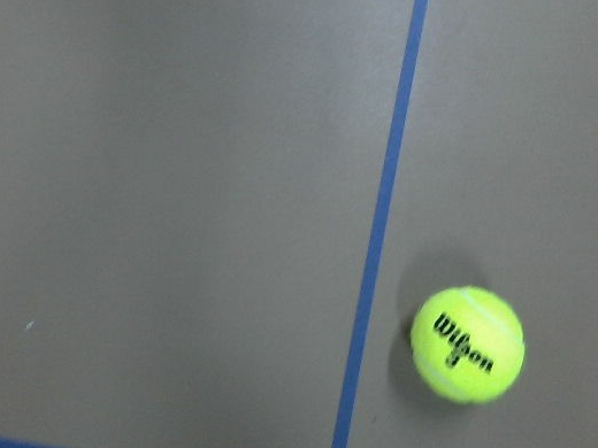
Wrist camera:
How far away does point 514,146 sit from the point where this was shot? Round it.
37 cm
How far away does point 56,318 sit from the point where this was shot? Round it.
36 cm
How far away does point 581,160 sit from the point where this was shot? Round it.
38 cm
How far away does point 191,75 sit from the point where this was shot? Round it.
37 cm
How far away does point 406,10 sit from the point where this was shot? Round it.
38 cm
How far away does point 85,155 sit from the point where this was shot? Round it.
37 cm
